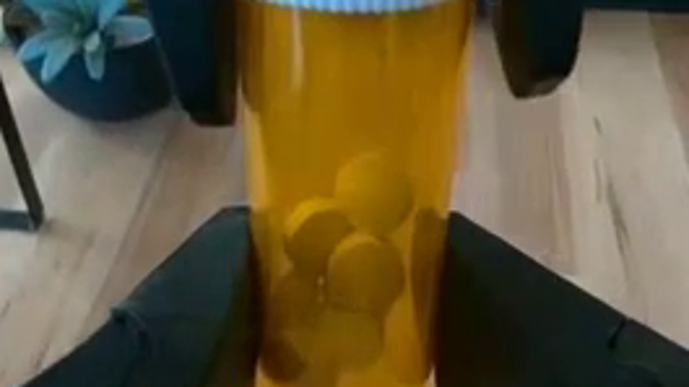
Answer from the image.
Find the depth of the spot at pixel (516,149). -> Its depth is about 416 mm.
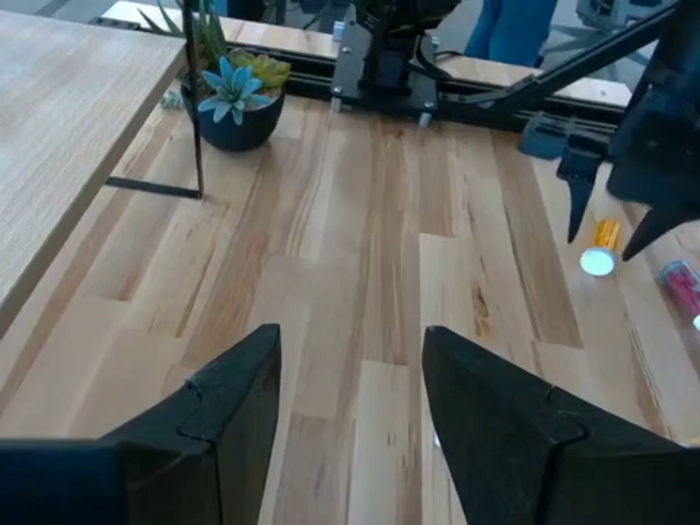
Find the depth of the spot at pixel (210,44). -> Its depth is about 414 mm.
